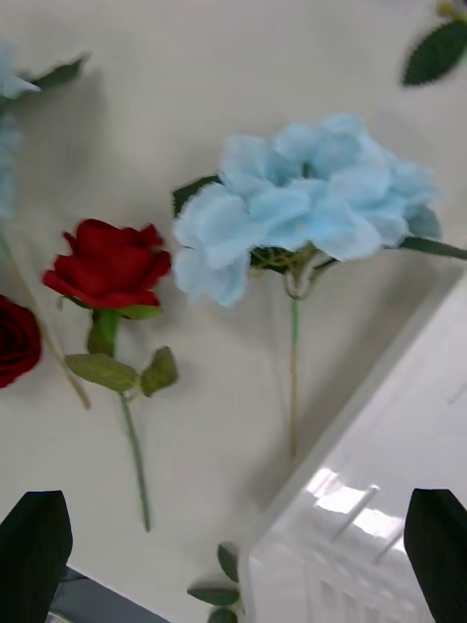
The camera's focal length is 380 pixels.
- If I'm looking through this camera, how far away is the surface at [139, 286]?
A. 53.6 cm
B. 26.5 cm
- B
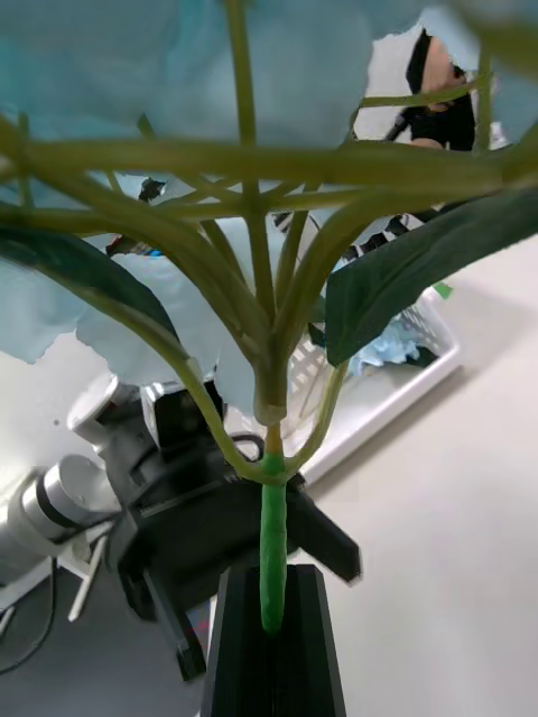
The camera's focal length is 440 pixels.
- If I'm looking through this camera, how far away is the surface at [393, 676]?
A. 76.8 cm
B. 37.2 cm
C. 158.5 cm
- B
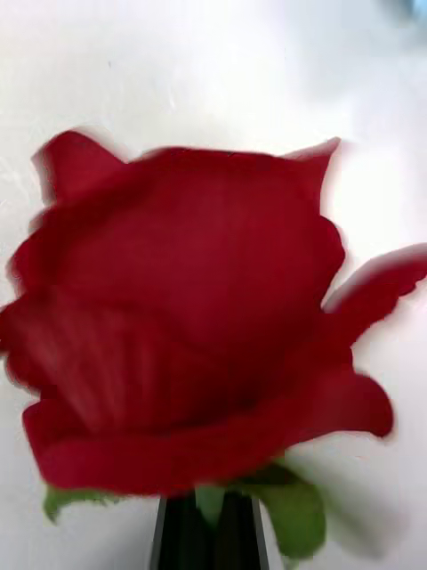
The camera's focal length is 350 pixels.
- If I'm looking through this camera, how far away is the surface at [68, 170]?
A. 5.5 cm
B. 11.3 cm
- B
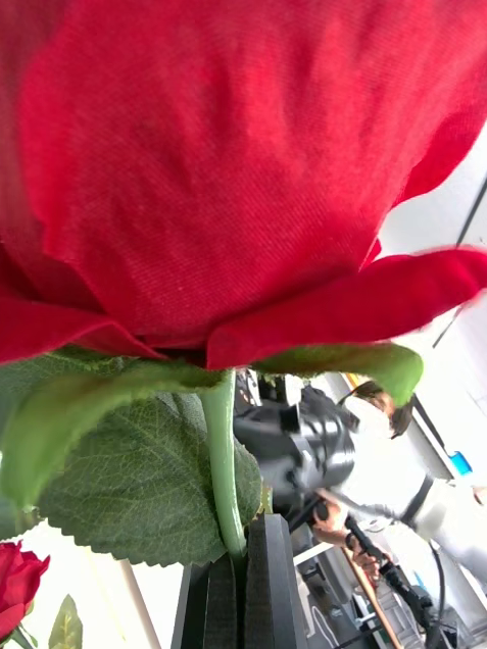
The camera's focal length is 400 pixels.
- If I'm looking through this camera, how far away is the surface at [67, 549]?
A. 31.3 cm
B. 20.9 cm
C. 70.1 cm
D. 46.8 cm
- D
